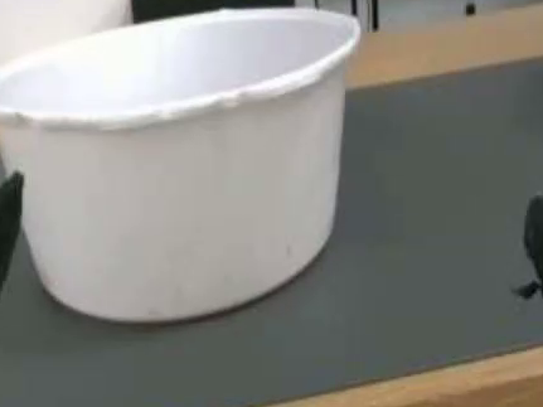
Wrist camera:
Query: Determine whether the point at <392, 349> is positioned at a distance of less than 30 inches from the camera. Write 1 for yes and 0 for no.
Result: 1
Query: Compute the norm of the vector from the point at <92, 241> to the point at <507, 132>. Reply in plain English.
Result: The distance is about 13.5 inches.
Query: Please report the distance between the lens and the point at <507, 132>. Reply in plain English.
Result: Its depth is about 19.6 inches.
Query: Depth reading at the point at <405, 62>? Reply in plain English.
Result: Maybe 28.2 inches.
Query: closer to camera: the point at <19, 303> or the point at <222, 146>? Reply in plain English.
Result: Should be the point at <222, 146>.
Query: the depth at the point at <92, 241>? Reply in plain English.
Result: It's roughly 11.7 inches from the lens.
